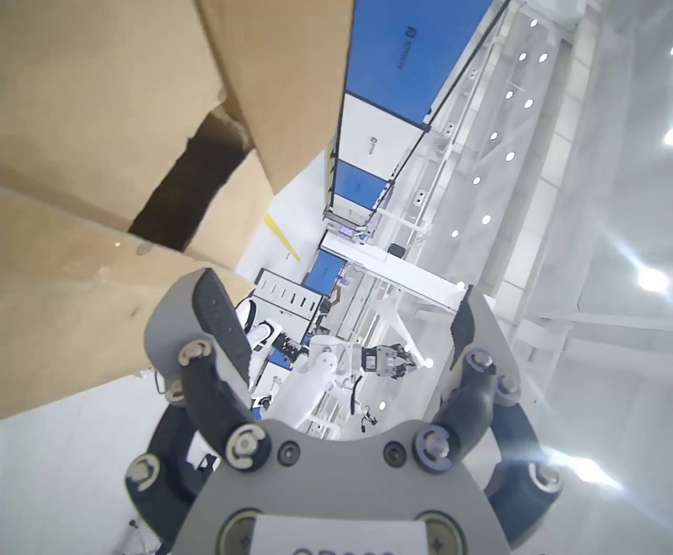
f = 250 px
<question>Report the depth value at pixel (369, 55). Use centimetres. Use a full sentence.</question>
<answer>In camera coordinates, pixel (369, 55) has a depth of 218.6 cm.</answer>
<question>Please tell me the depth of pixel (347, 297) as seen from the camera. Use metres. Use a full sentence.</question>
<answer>The depth of pixel (347, 297) is 8.394 m.</answer>
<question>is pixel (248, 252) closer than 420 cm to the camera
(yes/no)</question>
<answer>yes</answer>
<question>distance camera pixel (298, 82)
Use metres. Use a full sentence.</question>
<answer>Pixel (298, 82) appears at a camera distance of 0.219 m.</answer>
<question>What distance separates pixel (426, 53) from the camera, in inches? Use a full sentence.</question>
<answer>In this image, the depth of pixel (426, 53) is roughly 76.8 in.</answer>
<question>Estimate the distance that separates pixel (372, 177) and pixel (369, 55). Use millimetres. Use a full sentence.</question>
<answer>The distance separating pixel (372, 177) and pixel (369, 55) is roughly 2003 mm.</answer>
